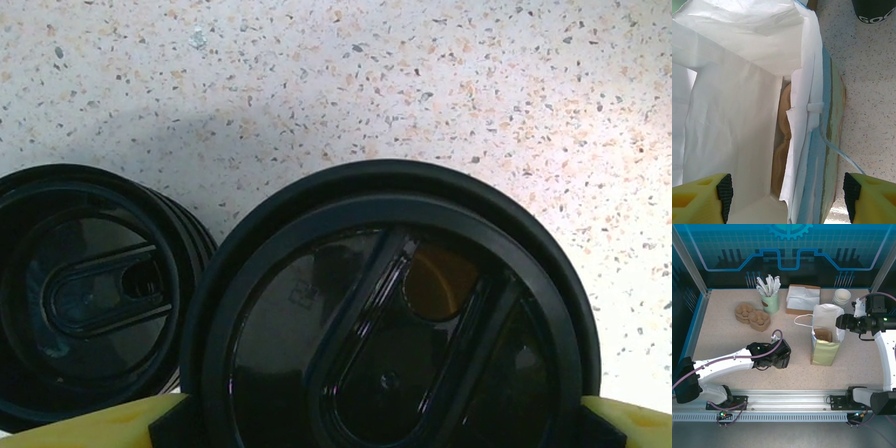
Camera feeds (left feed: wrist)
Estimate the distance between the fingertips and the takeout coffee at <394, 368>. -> around 1.1 cm
